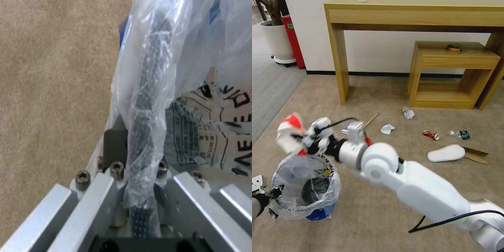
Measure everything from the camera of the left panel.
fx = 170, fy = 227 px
[INFO] point (41, 170) or point (150, 184) farther away: Point (41, 170).
[INFO] distance between point (150, 184) and point (12, 99): 0.41 m.
[INFO] point (12, 99) distance from viewpoint: 0.39 m.
